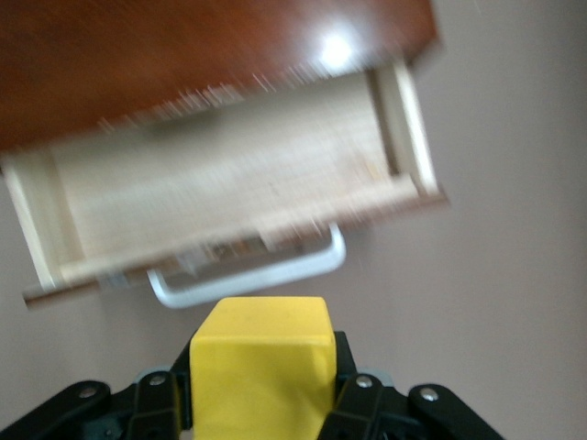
> What is the depth value of the yellow block @ (261,366)? No need to be exact.
It's about 5 inches away.
> If I'm looking through this camera, how far away is the spot at pixel (396,353)? No need to be exact.
The spot at pixel (396,353) sits about 18 inches away.
> For this image, determine the depth of the open drawer @ (229,187). No need to be exact.
13 inches.
> what depth is the spot at pixel (77,211) at
No need to be exact.
Roughly 13 inches.
> Quick one: depth of the spot at pixel (503,361)? No need to be exact.
19 inches or so.
> The spot at pixel (348,377) vs the spot at pixel (498,18), which is nearer the lens?
Looks like the spot at pixel (348,377).
